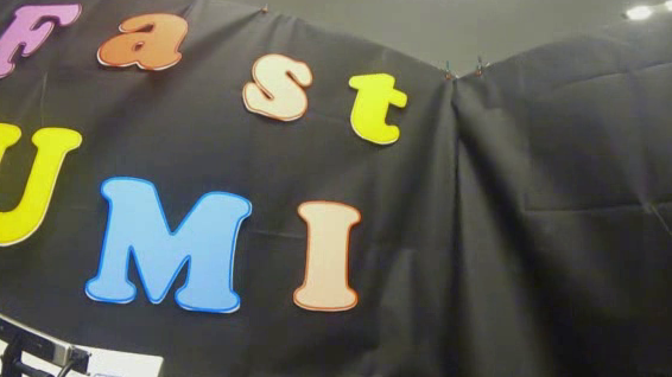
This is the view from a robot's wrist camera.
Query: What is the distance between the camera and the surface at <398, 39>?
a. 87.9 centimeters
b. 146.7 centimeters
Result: b
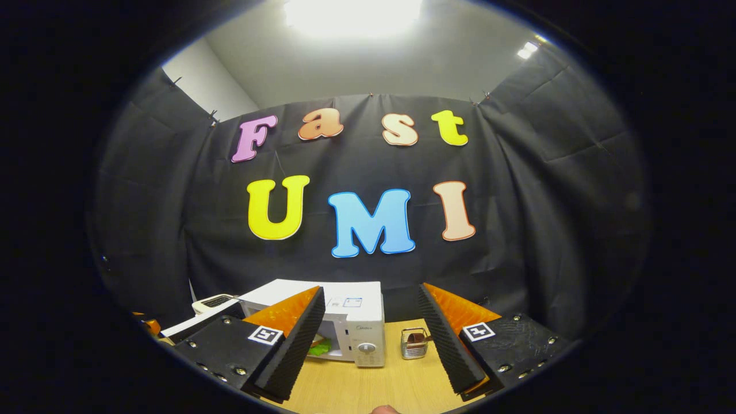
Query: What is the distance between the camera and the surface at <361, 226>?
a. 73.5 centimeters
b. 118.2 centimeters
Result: a
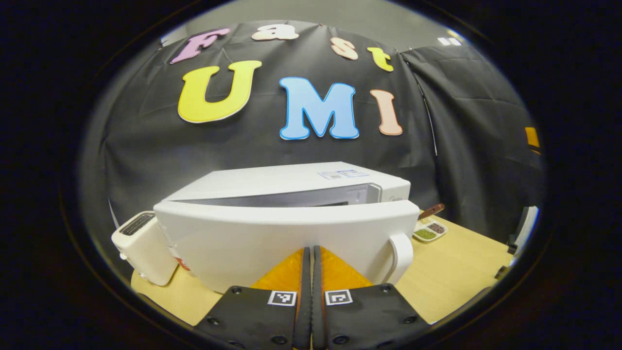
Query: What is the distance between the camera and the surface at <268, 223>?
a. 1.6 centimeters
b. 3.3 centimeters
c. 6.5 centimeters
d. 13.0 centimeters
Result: d
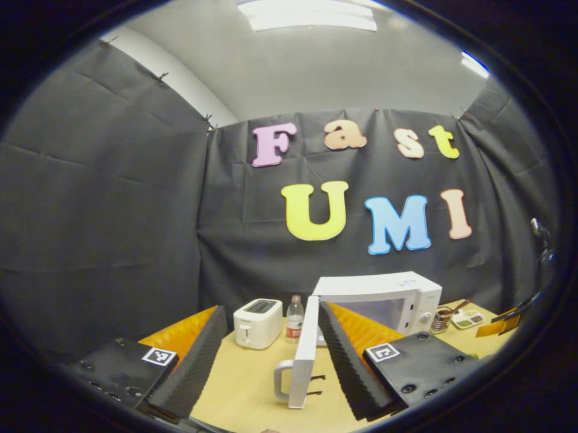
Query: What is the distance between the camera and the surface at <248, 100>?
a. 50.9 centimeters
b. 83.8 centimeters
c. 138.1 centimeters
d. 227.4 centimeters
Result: d
